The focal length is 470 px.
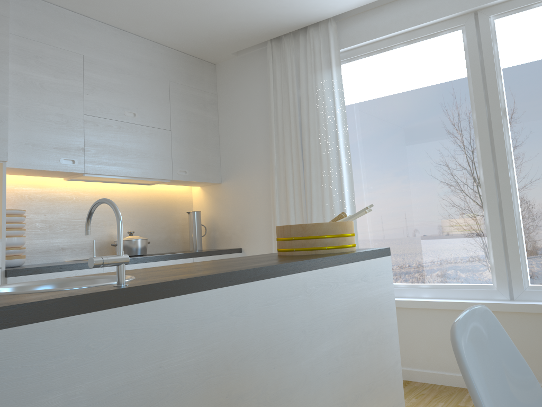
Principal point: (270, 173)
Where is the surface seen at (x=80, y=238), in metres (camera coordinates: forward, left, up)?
(3.57, 1.45, -0.49)

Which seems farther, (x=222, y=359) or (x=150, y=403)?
(x=222, y=359)

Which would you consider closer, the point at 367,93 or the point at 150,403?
the point at 150,403

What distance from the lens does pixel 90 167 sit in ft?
10.7

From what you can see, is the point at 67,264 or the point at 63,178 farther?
the point at 63,178

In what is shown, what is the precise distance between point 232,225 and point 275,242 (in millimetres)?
555

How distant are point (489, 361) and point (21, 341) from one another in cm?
83

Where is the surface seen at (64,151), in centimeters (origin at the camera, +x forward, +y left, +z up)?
(313, 138, 15)

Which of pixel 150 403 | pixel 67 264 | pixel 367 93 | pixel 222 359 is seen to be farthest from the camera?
pixel 367 93

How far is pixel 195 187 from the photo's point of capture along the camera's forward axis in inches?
180

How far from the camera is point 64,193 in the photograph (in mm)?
3507

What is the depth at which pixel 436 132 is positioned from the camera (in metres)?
3.31

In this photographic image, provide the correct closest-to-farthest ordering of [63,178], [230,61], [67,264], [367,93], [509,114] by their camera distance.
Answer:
[67,264] < [509,114] < [63,178] < [367,93] < [230,61]

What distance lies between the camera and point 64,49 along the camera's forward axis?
10.6 feet

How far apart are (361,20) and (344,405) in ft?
9.19

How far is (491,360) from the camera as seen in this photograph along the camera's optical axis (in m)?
0.81

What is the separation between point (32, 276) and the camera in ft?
8.72

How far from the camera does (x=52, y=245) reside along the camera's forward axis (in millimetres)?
3382

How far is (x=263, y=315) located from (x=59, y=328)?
663 mm

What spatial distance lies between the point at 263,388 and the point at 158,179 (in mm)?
2616

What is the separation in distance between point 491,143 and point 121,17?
276 centimetres

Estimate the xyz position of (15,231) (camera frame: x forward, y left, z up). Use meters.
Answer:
(2.91, 1.59, -0.36)

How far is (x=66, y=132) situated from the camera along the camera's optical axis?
3.16 meters
